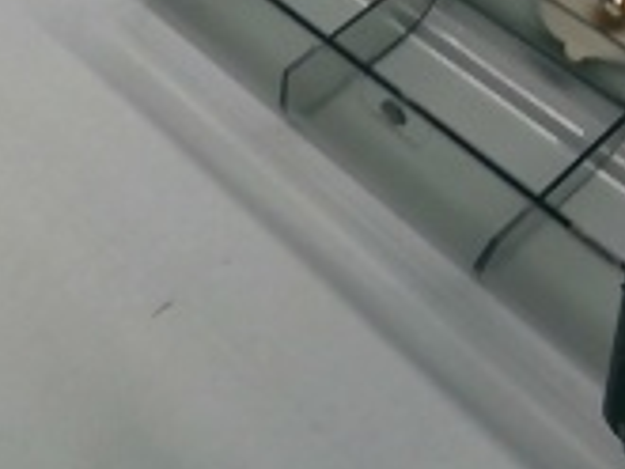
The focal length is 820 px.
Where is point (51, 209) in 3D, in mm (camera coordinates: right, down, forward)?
(-65, -6, 198)

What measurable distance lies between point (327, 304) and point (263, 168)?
0.131ft

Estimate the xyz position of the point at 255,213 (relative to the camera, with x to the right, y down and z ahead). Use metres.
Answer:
(-0.015, -0.005, 0.204)

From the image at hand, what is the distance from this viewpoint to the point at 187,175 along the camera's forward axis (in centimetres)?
20.7

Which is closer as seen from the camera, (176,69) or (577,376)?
(577,376)

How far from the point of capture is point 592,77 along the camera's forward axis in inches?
9.03

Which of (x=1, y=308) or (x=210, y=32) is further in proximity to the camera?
(x=210, y=32)

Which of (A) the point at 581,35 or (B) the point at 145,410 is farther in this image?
(A) the point at 581,35

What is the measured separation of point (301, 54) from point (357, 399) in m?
0.081

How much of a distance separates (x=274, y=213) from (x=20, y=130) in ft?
0.232

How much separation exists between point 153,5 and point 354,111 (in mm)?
69

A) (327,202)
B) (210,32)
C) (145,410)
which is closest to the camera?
(145,410)

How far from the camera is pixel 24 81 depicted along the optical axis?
8.49 inches

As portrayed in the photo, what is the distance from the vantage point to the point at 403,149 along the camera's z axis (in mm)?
193

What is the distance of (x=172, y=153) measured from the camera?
8.26 inches

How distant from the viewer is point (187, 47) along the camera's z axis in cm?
22.6

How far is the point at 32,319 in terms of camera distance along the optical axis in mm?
184

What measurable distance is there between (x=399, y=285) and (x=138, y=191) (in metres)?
0.068

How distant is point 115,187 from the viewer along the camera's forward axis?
20.4 centimetres

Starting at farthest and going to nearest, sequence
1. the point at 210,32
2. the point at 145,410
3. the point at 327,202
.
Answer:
1. the point at 210,32
2. the point at 327,202
3. the point at 145,410

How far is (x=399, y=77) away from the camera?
0.226m

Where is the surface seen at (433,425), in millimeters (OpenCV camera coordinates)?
(25, 41, 184)
